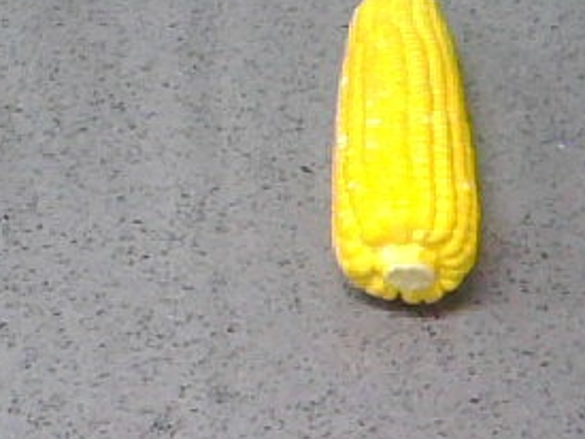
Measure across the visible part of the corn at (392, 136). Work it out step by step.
Actual size: about 5.0 cm
Opposite edges: (335, 136), (473, 136)
Size in pixels = 473 - 335 = 138 px
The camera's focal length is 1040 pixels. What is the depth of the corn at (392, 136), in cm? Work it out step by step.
Depth = focal length * actual size / size in pixels = 1040 * 5.0 / 138 = 37.7 cm
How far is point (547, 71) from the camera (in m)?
0.463
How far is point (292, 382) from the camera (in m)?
0.353
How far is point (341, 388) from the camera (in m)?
0.352
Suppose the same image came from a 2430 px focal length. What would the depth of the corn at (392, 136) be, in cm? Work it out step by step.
Depth = focal length * actual size / size in pixels = 2430 * 5.0 / 138 = 88.0 cm
